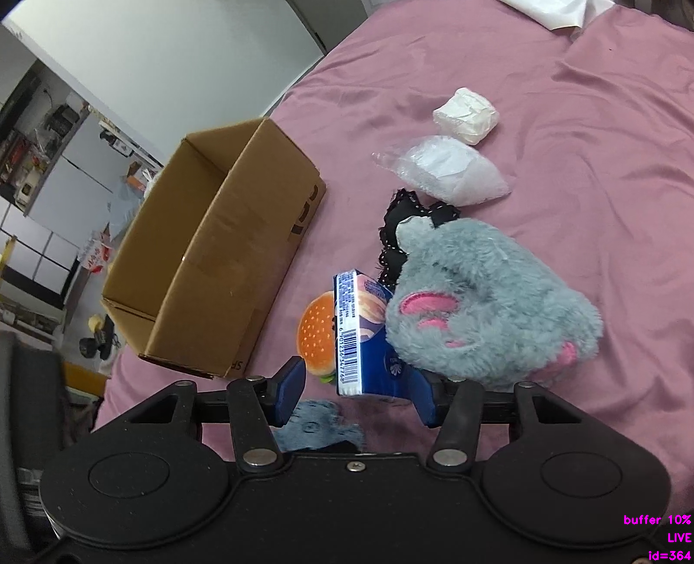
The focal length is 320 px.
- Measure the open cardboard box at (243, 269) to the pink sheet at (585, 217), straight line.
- 23.8 centimeters
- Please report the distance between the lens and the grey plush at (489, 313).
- 12.1 centimeters
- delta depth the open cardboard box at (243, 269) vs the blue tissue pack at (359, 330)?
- 6.4 centimeters
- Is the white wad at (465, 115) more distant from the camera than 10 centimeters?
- yes
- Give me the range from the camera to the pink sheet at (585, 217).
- 16.2 centimeters
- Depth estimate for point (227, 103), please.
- 114.5 centimeters
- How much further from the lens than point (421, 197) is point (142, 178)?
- 117.5 centimeters
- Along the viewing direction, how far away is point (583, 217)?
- 16.3 centimeters
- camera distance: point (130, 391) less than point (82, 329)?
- yes
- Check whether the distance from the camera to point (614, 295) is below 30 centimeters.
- yes
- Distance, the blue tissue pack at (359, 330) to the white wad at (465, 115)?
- 17.8 centimeters
